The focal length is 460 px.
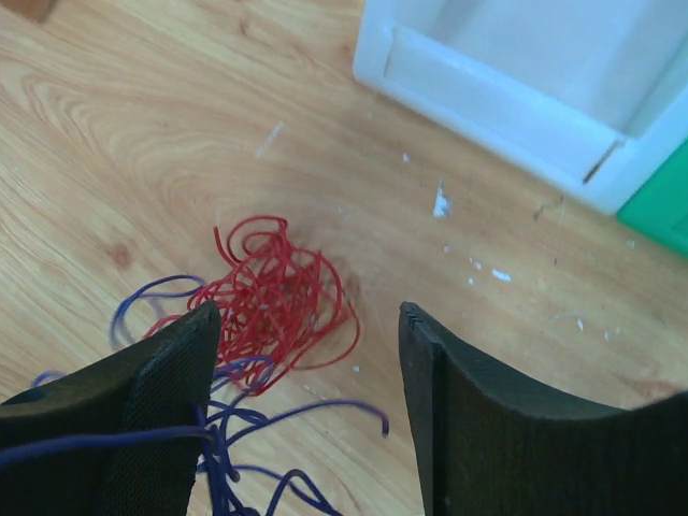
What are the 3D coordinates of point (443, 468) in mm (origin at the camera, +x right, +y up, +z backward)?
(21, -44, -98)

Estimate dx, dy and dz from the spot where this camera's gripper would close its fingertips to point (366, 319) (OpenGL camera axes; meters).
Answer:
(0.021, -0.011, -0.071)

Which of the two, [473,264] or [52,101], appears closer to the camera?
[473,264]

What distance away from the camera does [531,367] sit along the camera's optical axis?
203mm

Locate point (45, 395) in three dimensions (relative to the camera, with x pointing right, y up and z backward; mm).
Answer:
(-49, -23, -74)

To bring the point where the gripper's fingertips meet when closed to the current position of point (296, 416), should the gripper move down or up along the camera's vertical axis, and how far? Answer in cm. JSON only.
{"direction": "down", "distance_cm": 5.8}

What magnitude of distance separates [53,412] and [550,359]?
0.19m

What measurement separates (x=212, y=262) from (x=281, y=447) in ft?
0.32

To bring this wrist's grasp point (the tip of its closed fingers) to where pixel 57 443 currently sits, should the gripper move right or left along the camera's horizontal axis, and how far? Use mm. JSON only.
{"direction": "left", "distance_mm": 27}

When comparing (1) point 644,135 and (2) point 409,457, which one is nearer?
(1) point 644,135

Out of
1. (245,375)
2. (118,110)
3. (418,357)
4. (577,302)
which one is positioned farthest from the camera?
(118,110)

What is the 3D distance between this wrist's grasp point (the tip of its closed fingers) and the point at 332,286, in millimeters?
76

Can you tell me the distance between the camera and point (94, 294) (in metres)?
0.25

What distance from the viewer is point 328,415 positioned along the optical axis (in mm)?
220

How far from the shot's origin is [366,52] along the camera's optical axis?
0.19 meters

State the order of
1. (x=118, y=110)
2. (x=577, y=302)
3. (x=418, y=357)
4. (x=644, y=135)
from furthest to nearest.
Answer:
(x=118, y=110) → (x=577, y=302) → (x=644, y=135) → (x=418, y=357)

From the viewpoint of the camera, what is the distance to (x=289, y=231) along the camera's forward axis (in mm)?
232

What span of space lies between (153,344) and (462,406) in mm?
68

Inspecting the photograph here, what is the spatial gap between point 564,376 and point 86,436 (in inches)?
7.47

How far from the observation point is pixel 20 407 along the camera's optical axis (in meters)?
0.06

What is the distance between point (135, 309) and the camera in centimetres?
24.7

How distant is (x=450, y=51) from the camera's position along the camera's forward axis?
177 millimetres

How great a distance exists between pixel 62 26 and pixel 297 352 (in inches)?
9.64

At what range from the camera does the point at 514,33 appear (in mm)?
216

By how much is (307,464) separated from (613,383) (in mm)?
140

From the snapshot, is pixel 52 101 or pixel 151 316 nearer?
pixel 151 316

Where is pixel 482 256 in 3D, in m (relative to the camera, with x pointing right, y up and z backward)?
(0.062, 0.001, -0.212)
